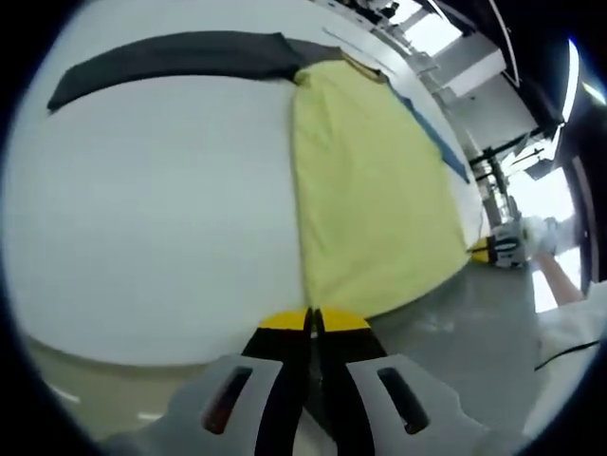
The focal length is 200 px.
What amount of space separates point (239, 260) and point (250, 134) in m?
0.095

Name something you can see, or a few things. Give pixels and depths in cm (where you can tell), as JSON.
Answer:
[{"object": "dark grey sleeve", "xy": [171, 59]}, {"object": "white round table", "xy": [142, 218], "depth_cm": 8.6}]

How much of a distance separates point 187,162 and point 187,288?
7.8 centimetres

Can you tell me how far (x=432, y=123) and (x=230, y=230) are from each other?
0.612 m

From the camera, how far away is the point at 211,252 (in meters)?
0.105

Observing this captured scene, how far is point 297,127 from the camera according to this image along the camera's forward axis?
6.49 inches

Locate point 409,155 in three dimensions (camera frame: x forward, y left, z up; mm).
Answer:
(267, -148, 102)

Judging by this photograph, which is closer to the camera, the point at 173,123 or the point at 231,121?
the point at 173,123

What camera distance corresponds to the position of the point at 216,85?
0.446ft

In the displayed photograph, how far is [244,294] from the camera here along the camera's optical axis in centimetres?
10.8

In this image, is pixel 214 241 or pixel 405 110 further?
pixel 405 110

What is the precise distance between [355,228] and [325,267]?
45mm

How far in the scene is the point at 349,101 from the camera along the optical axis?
219 millimetres

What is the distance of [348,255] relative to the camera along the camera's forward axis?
0.153 meters

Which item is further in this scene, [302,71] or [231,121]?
[302,71]

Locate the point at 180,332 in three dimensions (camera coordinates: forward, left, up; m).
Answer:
(0.081, 0.072, -0.060)

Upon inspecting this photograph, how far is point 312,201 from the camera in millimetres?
151

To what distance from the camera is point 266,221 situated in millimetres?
128
